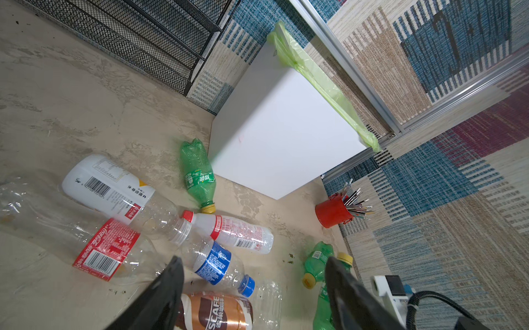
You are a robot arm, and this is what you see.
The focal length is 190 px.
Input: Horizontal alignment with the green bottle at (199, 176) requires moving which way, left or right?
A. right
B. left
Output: B
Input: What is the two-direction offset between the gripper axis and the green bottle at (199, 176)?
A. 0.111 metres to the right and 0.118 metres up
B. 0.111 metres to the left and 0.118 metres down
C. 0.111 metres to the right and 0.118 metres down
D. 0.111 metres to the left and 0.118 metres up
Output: B
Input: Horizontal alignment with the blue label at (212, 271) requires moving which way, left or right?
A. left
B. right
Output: A
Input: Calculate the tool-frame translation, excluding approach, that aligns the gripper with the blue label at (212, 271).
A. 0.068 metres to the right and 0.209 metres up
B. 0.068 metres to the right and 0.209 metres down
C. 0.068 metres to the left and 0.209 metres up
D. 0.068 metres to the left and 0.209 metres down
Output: D
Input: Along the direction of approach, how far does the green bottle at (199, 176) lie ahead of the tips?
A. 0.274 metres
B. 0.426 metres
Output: A
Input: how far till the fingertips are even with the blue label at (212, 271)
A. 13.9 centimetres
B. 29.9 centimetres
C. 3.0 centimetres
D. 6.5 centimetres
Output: A
